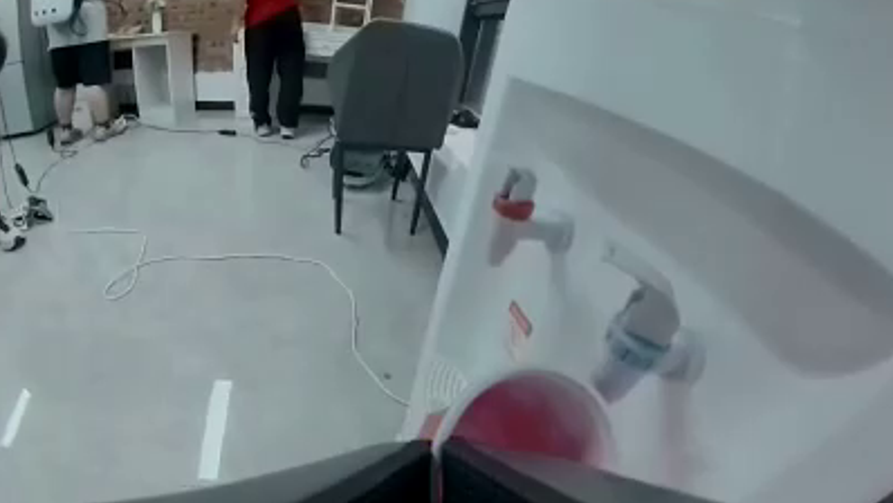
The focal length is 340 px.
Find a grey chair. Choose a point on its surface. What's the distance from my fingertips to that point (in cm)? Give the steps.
Where the fingertips would meet: pixel (416, 431), depth ≈ 10.7 cm
Grey chair: pixel (396, 104), depth ≈ 100.5 cm
Forward = object depth - fingertip depth = 100.5 - 10.7 = 89.8 cm
Right of the fingertips ≈ -12.4 cm
Down from the fingertips ≈ -58.3 cm
Distance = sqrt(forward^2 + right^2 + down^2) = sqrt(89.8^2 + (-12.4)^2 + (-58.3)^2) = 107.8 cm
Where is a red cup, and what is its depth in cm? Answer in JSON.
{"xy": [535, 423], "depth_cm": 12.1}
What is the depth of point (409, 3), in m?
2.249
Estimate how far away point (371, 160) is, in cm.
178.5
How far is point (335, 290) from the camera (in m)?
1.097
